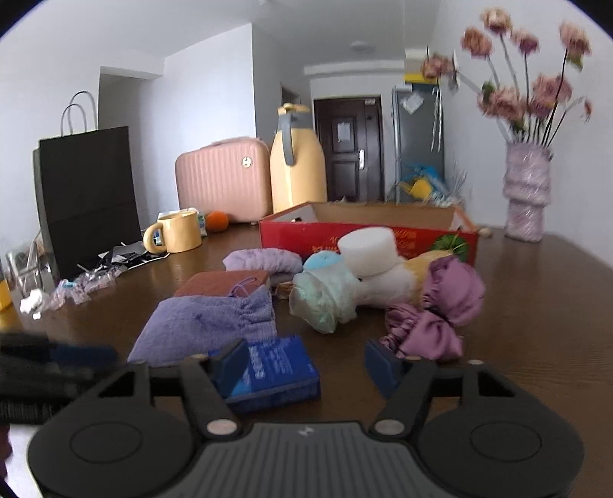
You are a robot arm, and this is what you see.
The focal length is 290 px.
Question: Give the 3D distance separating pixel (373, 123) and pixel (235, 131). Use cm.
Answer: 262.5 centimeters.

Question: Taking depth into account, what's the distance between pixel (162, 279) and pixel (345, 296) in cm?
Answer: 32.9 centimeters.

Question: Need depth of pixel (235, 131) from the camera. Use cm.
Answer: 276.3 centimeters.

